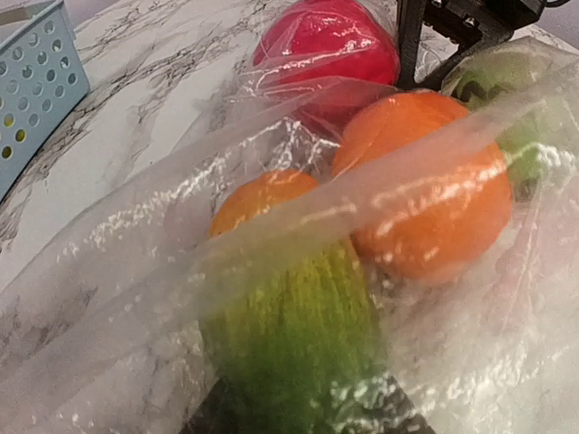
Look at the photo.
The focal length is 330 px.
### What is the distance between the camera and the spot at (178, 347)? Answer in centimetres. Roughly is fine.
About 13 centimetres

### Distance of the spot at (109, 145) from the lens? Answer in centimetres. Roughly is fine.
About 19 centimetres

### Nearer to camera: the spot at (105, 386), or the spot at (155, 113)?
The spot at (105, 386)

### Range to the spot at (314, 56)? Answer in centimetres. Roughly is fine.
About 15 centimetres

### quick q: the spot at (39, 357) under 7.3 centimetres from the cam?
No

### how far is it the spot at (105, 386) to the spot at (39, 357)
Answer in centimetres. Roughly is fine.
About 4 centimetres

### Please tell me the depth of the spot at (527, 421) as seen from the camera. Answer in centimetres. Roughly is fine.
About 10 centimetres

